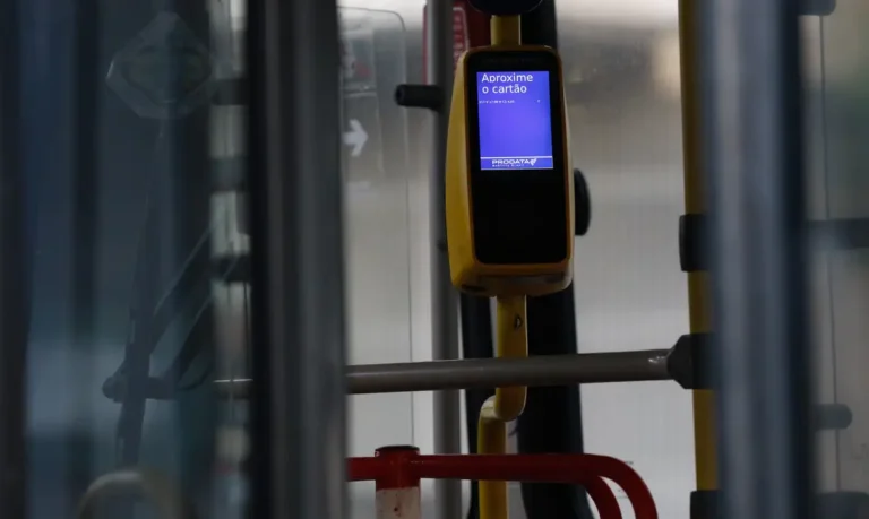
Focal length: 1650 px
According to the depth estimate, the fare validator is 1.8 meters from the camera.
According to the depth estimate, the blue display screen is 1.8 meters from the camera.
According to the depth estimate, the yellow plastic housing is 1.8 meters from the camera.
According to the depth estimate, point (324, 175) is 1.3 meters from the camera.
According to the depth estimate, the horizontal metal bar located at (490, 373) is 1.9 meters from the camera.
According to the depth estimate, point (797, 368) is 1.4 meters from the camera.
